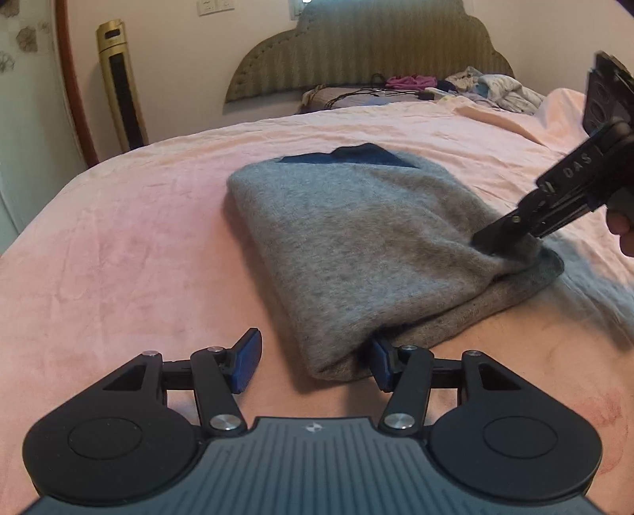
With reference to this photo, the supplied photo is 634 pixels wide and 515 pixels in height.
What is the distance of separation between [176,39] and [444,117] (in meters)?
1.239

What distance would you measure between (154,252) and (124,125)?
1121mm

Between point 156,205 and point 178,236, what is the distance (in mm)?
101

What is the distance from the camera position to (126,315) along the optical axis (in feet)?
0.609

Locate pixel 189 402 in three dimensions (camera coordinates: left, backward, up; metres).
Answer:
(0.063, -0.131, -0.071)

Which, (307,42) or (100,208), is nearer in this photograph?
(100,208)

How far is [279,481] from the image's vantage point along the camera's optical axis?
1.70 inches

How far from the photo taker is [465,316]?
15.0 centimetres

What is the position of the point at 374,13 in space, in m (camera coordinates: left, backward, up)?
(-0.331, -1.125, 1.335)

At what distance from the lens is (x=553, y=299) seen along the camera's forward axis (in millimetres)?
165

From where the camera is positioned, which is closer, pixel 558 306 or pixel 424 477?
pixel 424 477

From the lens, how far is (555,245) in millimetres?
210

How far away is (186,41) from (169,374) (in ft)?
4.956

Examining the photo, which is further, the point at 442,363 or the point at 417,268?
the point at 417,268

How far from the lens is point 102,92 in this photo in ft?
3.252

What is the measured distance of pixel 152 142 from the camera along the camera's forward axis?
1220mm

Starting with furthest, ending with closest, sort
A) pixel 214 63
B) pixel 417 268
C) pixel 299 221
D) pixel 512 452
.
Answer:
pixel 214 63 > pixel 299 221 > pixel 417 268 > pixel 512 452

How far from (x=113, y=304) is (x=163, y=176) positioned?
0.935 ft

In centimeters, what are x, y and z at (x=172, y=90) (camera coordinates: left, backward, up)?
(66.6, -111.5, 82.5)

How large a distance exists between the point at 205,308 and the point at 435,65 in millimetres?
1924

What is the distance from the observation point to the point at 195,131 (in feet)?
4.218

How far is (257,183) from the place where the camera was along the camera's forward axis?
23.0 cm

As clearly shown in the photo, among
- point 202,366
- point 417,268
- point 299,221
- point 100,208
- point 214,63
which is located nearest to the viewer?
point 202,366
